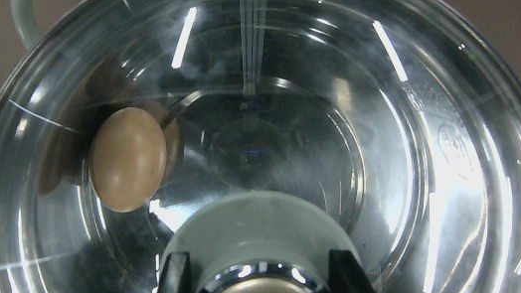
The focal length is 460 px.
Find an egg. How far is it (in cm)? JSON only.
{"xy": [127, 159], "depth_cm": 24.3}
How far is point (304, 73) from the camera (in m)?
0.261
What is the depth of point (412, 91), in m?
0.224
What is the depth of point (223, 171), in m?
0.281
